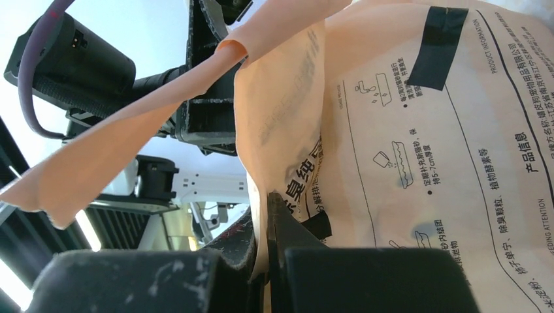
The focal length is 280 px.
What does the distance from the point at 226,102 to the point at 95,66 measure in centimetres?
10.9

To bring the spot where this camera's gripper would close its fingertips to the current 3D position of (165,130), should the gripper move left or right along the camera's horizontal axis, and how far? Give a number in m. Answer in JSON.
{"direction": "left", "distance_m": 0.096}

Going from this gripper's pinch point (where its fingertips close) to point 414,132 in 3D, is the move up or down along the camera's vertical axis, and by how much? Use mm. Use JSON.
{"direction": "up", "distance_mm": 35}

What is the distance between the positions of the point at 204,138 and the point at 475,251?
6.73 inches

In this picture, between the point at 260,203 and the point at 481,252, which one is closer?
the point at 260,203

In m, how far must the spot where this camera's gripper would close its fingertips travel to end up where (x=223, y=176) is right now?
0.43

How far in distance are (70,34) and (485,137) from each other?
26.8cm

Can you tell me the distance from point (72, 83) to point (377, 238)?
0.768 ft

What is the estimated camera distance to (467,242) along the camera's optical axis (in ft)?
0.51

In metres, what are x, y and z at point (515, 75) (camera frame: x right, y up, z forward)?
(0.133, 0.046, 0.155)

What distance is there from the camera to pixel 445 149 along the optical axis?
158mm

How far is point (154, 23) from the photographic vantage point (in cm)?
66.3

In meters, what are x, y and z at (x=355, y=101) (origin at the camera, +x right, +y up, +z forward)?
(0.049, 0.036, 0.176)

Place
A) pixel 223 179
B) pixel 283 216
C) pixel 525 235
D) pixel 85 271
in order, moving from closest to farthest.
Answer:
pixel 85 271, pixel 283 216, pixel 525 235, pixel 223 179

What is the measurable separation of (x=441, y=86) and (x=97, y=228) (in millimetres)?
4302

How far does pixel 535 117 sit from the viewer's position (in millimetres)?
146

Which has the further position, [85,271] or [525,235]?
[525,235]

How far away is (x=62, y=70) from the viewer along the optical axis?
0.636 ft

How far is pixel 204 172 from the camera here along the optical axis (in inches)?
21.76

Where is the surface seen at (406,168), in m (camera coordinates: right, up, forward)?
(0.074, -0.006, 0.163)

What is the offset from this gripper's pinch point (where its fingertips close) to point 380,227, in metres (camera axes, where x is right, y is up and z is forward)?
(0.064, -0.020, 0.016)

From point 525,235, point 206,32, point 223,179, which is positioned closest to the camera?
point 525,235

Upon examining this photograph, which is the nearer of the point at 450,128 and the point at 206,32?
the point at 450,128

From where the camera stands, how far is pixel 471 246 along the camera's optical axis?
0.15 metres

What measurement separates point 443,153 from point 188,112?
0.15 meters

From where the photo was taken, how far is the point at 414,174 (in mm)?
161

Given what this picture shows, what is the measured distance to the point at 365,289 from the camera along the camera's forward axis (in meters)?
0.03
